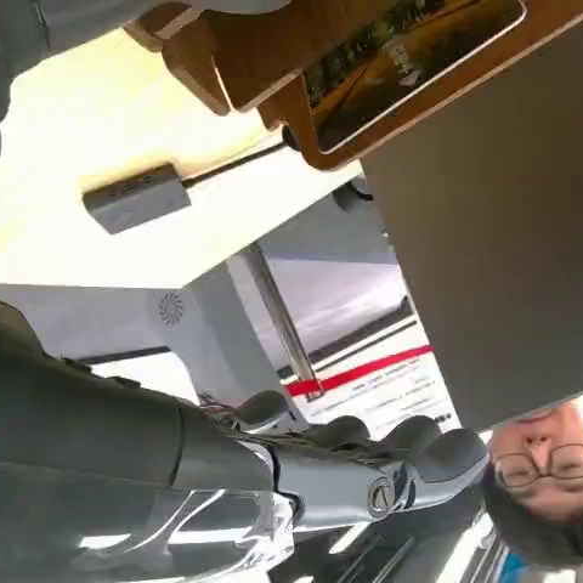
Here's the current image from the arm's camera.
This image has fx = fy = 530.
In the real world, the longest dimension of the sensor box seen at (135, 198) is about 69 mm.
Measured from the camera, the farther of the card seen at (403, 55) and the sensor box seen at (135, 198) is the sensor box.
In the real scene, the card seen at (403, 55) and the sensor box seen at (135, 198) are separated by 311 mm, point to point.
